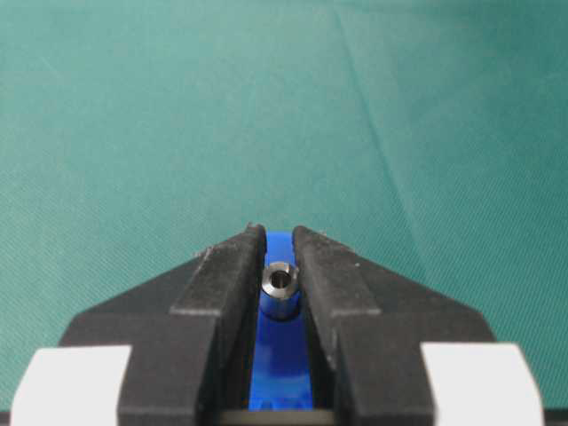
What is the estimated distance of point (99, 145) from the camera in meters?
0.255

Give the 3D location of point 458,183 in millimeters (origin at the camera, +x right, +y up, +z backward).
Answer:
(81, 17, -261)

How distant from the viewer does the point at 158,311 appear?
96 mm

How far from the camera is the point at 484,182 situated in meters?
0.262

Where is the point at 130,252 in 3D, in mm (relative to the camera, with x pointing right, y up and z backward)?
(-59, -12, -226)

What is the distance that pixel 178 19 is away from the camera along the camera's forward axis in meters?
0.308

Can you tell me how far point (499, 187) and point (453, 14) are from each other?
124mm

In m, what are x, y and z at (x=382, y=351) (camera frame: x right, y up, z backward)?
(0.015, -0.019, -0.082)

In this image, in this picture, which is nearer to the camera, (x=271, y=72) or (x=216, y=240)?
(x=216, y=240)

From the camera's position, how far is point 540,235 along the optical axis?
9.81 inches

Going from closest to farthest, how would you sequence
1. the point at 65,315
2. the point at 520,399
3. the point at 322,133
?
the point at 520,399, the point at 65,315, the point at 322,133

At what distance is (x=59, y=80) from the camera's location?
275mm

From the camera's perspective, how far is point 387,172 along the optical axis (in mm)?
261

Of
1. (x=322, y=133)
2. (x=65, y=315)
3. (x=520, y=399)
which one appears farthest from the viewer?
(x=322, y=133)

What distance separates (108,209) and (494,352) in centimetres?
18.7

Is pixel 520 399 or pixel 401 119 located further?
pixel 401 119

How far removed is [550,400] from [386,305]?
145 mm

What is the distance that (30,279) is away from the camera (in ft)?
0.710

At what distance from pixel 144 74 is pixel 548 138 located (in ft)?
0.656

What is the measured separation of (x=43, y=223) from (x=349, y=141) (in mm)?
138

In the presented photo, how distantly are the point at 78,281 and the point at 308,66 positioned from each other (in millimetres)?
157

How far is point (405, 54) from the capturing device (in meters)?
0.307
